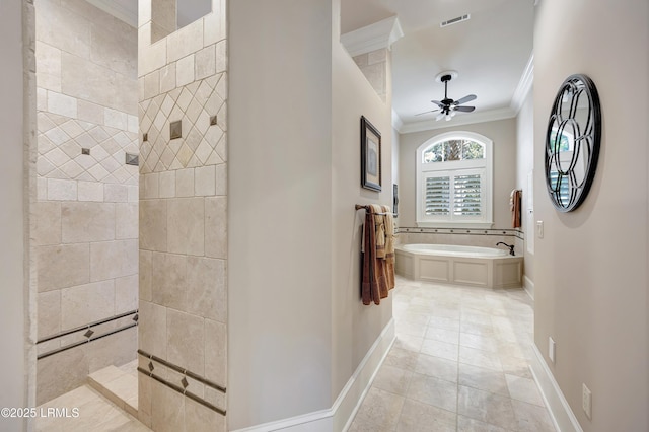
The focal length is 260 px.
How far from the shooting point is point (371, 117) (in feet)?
6.97

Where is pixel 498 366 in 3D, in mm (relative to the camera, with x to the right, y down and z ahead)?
(1497, 1297, 2234)

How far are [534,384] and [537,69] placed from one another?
243cm

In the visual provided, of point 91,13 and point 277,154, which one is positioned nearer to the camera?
point 277,154

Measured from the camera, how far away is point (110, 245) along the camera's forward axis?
7.26 ft

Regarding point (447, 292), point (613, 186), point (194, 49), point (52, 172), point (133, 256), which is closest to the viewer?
point (613, 186)

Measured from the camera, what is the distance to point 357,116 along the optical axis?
183 cm

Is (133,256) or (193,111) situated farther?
(133,256)

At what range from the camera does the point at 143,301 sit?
5.27 ft

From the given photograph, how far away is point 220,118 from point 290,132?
1.17 ft

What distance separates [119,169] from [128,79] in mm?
826

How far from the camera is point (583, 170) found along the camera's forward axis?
129cm

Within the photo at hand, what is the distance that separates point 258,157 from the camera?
4.43 ft

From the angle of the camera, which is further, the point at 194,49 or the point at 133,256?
the point at 133,256

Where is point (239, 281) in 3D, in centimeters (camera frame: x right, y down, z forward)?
(-43, 34, 133)

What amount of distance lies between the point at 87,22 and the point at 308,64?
2048mm

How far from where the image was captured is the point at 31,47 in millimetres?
603

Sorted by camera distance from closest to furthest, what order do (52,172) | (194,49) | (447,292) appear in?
(194,49)
(52,172)
(447,292)

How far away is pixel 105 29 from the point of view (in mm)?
2180

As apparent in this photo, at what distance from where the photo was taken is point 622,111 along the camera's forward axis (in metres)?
1.02

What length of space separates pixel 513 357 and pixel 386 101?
2.65 metres

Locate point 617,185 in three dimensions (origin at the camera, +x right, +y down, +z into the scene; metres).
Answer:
(1.18, -0.12, 1.04)

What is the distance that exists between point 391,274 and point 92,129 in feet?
8.97
